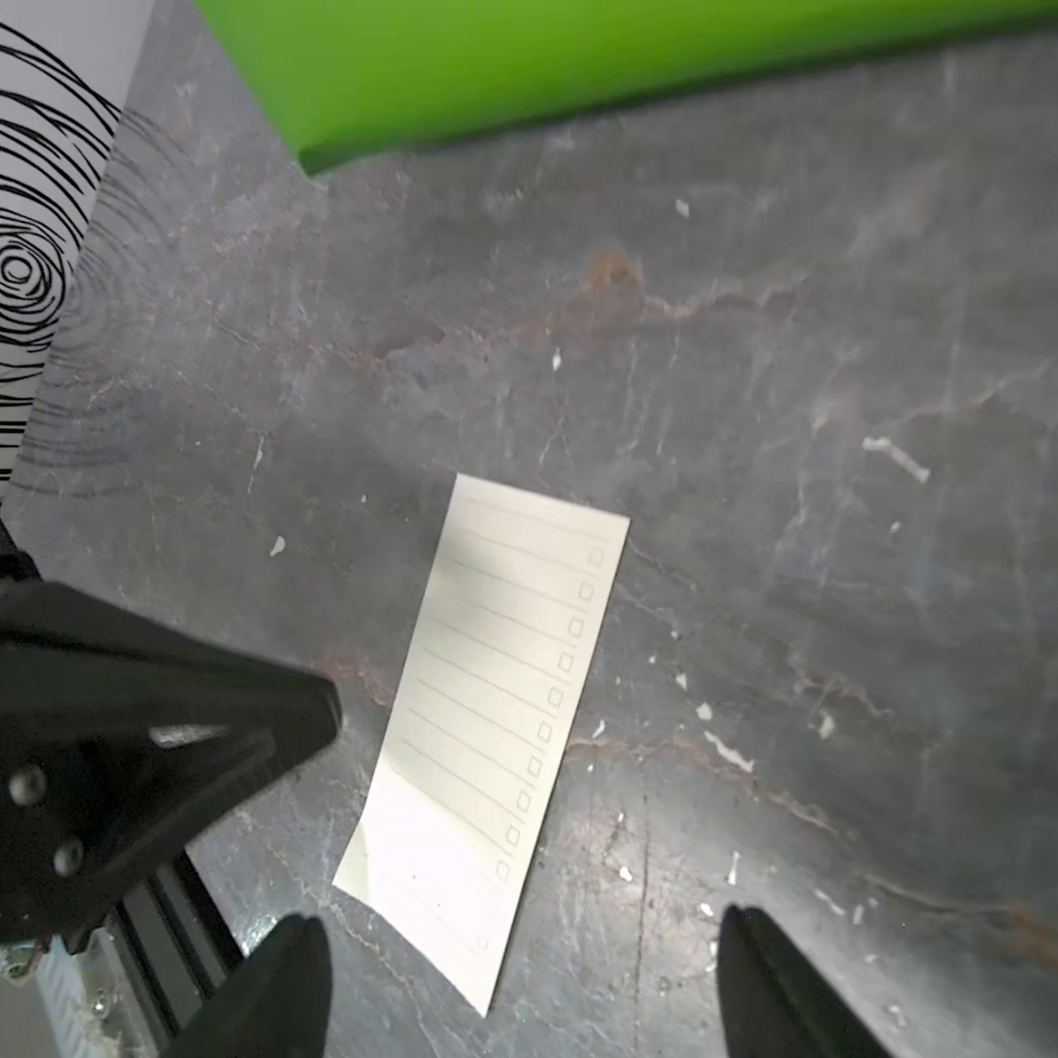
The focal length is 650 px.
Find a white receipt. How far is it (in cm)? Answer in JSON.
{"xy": [524, 566], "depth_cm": 20.1}
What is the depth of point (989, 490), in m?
0.13
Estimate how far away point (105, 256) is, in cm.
45.1
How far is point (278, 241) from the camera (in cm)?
31.5
